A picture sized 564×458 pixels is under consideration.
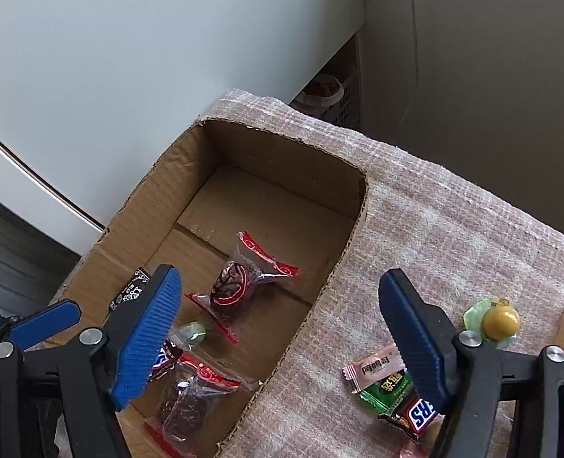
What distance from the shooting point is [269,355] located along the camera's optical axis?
234 mm

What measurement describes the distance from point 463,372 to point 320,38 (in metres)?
0.553

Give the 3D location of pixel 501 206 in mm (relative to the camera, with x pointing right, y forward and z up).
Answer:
(195, 244, 13)

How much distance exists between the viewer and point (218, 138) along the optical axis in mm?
291

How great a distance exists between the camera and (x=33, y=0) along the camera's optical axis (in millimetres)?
153

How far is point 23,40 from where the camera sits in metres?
0.167

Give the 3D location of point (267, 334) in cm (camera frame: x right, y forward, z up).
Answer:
(-1.1, 24.1, -8.1)

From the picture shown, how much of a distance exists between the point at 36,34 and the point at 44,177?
0.443ft

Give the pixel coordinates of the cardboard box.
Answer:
[343, 244]

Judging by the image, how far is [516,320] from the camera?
0.621 ft

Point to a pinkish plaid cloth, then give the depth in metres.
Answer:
[460, 234], 0.243 metres

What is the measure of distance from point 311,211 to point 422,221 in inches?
3.72

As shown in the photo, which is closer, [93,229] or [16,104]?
[16,104]

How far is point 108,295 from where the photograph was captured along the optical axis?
26.4 cm

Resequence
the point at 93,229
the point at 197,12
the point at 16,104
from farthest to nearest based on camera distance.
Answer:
the point at 93,229, the point at 197,12, the point at 16,104

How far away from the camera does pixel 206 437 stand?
0.210 m

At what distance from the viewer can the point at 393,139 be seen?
0.804 m

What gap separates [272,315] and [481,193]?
20.9cm
